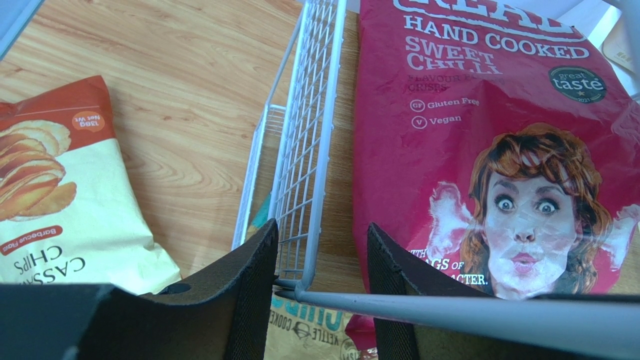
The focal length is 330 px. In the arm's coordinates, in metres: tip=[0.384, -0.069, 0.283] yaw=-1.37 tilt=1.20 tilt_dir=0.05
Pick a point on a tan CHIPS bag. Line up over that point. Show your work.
Tan CHIPS bag: at (76, 238)
Where the gripper would land: (245, 259)
Error right in the picture ≈ -0.155 m
Error up in the picture ≈ 0.007 m
Picture right, in the arm's axes = (cos(yaw), sin(yaw)) = (cos(-1.37), sin(-1.37)) = (0.199, -0.980)
Picture up, in the arm's axes = (-sin(yaw), cos(yaw)) = (0.980, 0.199)
Move = error right * picture right + error up * picture up = -0.155 * (0.199, -0.980) + 0.007 * (0.980, 0.199) = (-0.024, 0.153) m
New position = tip + move = (0.384, -0.069) + (-0.024, 0.153) = (0.360, 0.084) m
Distance to move = sqrt((-0.024)^2 + 0.153^2) = 0.155 m
Lined up before moving (within 0.02 m)? 0.155 >= 0.02, so no
